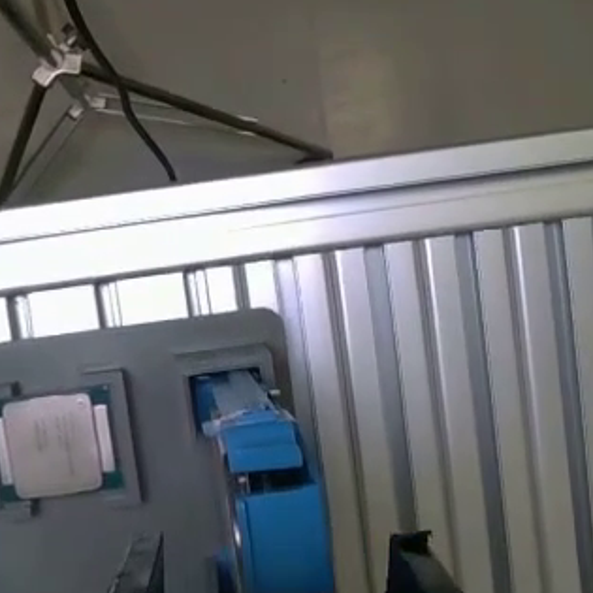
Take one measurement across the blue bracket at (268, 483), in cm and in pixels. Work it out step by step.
True size ≈ 2.1 cm
Endpoints: (237, 493), (318, 470)
Apparent size = √((318 − 237)² + (493 − 470)²) = 84 px
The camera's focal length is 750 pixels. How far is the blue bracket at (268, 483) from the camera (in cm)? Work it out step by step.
Distance = focal length × true size / apparent size = 750 × 2.1 / 84 = 18.8 cm
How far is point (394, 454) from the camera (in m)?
0.34
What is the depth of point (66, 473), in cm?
31.5
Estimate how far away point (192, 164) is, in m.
1.09
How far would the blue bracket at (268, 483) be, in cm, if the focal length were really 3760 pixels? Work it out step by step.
Distance = focal length × true size / apparent size = 3760 × 2.1 / 84 = 94.0 cm
